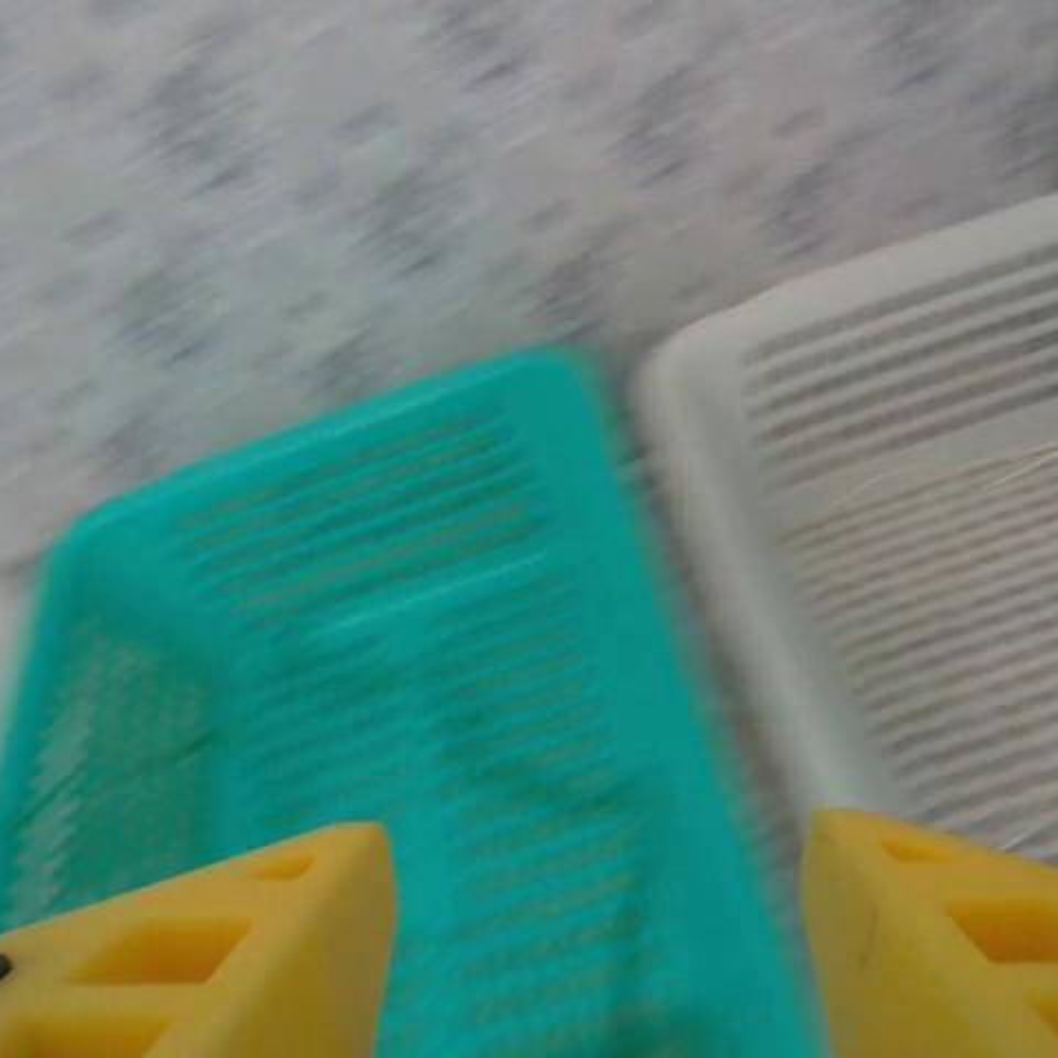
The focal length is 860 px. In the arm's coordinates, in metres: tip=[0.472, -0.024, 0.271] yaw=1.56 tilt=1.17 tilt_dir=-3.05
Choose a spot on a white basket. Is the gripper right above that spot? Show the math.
White basket: pixel (970, 468)
Spot straight below the gripper: below the picture
Error right in the picture ≈ 0.128 m
Error up in the picture ≈ 0.254 m
Picture right, in the arm's axes = (cos(yaw), sin(yaw)) = (cos(1.56), sin(1.56)) = (0.011, 1.000)
Picture up, in the arm's axes = (-sin(yaw), cos(yaw)) = (-1.000, 0.011)
Move = error right × picture right + error up × picture up = 0.128 × (0.011, 1.000) + 0.254 × (-1.000, 0.011) = (-0.253, 0.131) m
New position = tip + move = (0.472, -0.024) + (-0.253, 0.131) = (0.219, 0.107) m
Length of the move = √((-0.253)² + 0.131²) = 0.285 m
Lined up (within 0.02 m)? 0.285 ≥ 0.02, so no
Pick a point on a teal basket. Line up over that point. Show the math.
Teal basket: pixel (389, 611)
Spot straight below the gripper: below the picture
Error right in the picture ≈ -0.168 m
Error up in the picture ≈ 0.229 m
Picture right, in the arm's axes = (cos(yaw), sin(yaw)) = (cos(1.56), sin(1.56)) = (0.011, 1.000)
Picture up, in the arm's axes = (-sin(yaw), cos(yaw)) = (-1.000, 0.011)
Move = error right × picture right + error up × picture up = -0.168 × (0.011, 1.000) + 0.229 × (-1.000, 0.011) = (-0.231, -0.165) m
New position = tip + move = (0.472, -0.024) + (-0.231, -0.165) = (0.241, -0.189) m
Length of the move = √((-0.231)² + (-0.165)²) = 0.284 m
Already lined up (within 0.02 m)? 0.284 ≥ 0.02, so no
